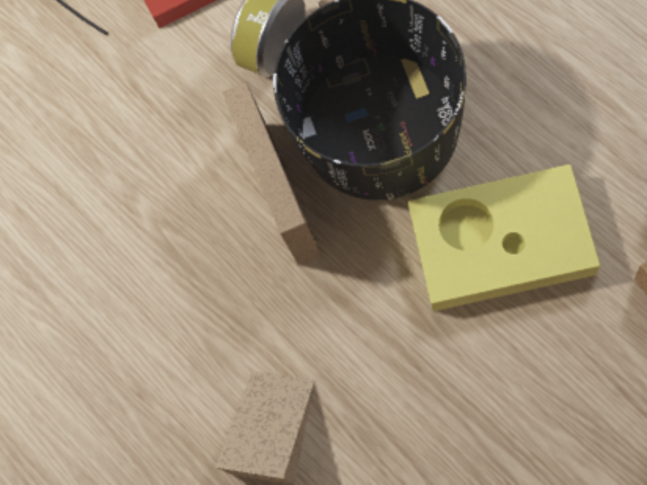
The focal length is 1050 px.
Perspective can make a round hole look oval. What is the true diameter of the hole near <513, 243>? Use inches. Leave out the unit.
0.8
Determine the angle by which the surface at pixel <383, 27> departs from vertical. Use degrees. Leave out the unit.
5
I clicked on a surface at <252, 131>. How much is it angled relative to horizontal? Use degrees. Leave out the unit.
0
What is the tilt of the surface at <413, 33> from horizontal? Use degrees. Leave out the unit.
85
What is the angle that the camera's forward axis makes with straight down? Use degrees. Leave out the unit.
20
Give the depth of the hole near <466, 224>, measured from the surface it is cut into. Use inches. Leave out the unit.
0.7
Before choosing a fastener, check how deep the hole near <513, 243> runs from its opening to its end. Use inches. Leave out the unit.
0.5
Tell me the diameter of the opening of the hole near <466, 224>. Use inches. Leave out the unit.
1.9
